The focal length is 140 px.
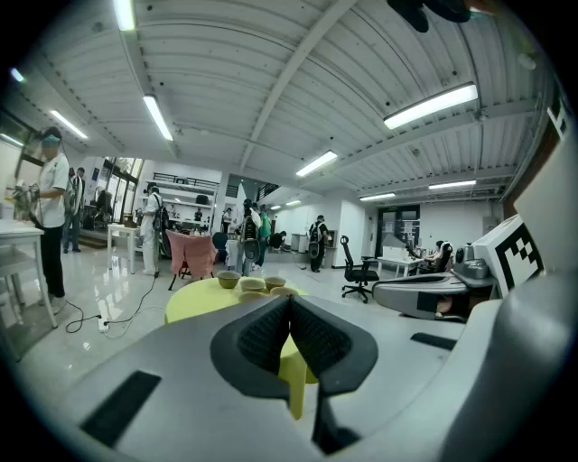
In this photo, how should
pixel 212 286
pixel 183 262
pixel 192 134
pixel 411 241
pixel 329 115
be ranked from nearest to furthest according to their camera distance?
pixel 212 286
pixel 183 262
pixel 329 115
pixel 192 134
pixel 411 241

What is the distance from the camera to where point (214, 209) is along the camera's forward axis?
3.577 m

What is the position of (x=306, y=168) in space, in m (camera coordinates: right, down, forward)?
(0.445, -1.392, 2.971)

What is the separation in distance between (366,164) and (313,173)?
1.561 m

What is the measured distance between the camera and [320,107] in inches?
64.73

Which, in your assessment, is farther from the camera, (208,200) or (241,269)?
(208,200)

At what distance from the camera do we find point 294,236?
6.021 metres

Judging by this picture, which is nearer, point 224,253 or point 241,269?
point 241,269

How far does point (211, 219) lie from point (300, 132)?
9.443 ft

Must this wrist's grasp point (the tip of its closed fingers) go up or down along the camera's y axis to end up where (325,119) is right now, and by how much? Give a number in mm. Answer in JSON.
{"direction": "up", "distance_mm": 1860}

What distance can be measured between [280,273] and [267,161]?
9.958ft

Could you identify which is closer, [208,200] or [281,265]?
[208,200]

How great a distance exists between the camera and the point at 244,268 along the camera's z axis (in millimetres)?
2747

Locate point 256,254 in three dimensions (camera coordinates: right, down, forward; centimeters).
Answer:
(-62.0, 49.8, 269.2)

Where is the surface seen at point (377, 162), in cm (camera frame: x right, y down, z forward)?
(216.7, -160.3, 278.8)

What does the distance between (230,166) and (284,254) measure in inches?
131.50

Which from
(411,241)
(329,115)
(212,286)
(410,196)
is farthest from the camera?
(410,196)

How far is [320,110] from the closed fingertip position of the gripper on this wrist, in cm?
251.5

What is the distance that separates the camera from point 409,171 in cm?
273.4

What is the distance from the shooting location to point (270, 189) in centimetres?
605.0

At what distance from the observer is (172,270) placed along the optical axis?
155.0 cm

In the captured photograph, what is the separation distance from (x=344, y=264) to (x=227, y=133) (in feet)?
16.572

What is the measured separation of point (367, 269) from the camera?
2067 millimetres

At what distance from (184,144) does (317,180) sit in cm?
377.4

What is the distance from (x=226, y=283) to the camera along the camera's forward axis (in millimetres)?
586

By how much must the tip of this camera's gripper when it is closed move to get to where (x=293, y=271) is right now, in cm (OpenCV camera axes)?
(15.7, 110.9, 359.6)

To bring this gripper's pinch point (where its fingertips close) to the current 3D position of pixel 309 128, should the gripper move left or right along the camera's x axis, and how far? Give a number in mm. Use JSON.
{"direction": "right", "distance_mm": 395}
